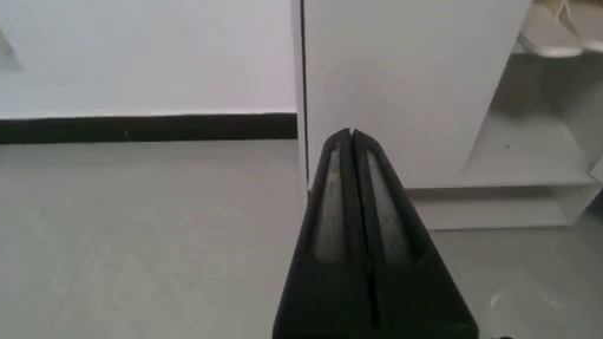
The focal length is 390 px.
### Depth-wise, which is further back, the white slippers seen at <581, 19> or the spot at <313, 76>?
I'd go with the white slippers seen at <581, 19>.

### The spot at <34, 131> is less than 120cm from camera, true?
Yep

### Can you estimate how far the spot at <159, 136> is from the white slippers seen at <581, 19>?
My estimate is 86.2cm.

### I need to know: is the spot at <159, 136> over 200cm from the camera?
Nope

### What depth would a depth sensor at the camera report for the spot at <202, 136>?
About 93.9cm from the camera.

### the depth at the spot at <491, 249>?
75.4cm or so.

### How far apart, point to point, are the spot at <34, 131> and the spot at <486, 126>?
Estimated: 100.8cm.

### how about the spot at <486, 126>, is it farther than 200cm from the camera
Nope

